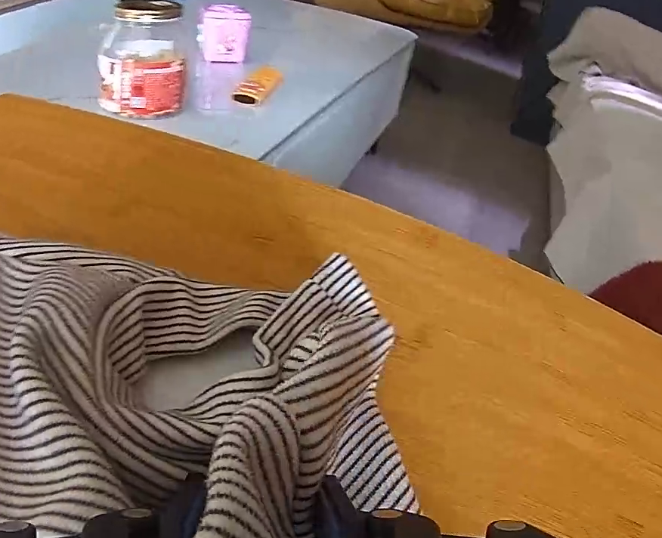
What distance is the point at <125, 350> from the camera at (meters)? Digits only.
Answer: 0.170
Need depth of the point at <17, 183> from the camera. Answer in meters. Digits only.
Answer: 0.301
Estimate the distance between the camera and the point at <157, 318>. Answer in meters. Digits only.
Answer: 0.183
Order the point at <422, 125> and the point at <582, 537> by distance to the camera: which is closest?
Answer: point at <582, 537>
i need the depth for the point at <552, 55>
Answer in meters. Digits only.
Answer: 1.788
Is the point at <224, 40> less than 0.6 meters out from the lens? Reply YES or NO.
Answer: NO
